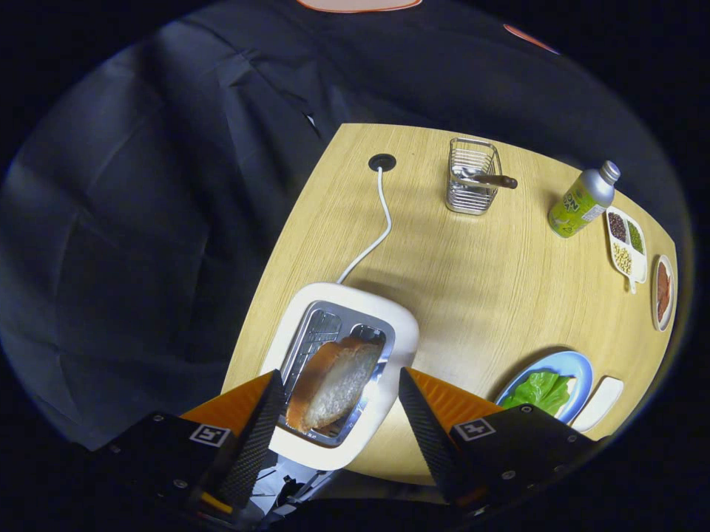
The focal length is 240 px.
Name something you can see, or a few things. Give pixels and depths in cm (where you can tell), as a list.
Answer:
- white power cord [389, 223]
- blue plate [580, 366]
- green bottle [580, 201]
- dark round cable port [381, 162]
- leafy greens [539, 391]
- white toaster [399, 325]: 19.2 cm

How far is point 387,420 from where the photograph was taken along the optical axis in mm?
305

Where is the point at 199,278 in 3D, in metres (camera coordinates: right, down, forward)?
(-0.462, 0.038, 0.616)

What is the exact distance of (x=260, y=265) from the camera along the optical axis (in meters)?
0.89

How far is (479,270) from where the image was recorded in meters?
0.35

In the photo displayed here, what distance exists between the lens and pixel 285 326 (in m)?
0.23

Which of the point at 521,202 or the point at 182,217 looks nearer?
the point at 521,202

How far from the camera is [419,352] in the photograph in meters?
0.33

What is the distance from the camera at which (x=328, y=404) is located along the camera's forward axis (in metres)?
0.15

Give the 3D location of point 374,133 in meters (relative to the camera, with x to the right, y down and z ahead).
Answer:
(0.054, -0.373, 0.511)

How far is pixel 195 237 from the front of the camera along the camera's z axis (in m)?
0.60

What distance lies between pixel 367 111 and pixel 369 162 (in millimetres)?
405

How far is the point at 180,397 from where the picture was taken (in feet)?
1.54

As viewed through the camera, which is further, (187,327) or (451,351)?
(187,327)

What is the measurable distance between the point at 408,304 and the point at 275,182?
72.3 cm

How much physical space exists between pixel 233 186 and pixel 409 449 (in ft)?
3.06

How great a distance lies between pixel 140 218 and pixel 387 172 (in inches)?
22.99

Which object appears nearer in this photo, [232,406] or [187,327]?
[232,406]
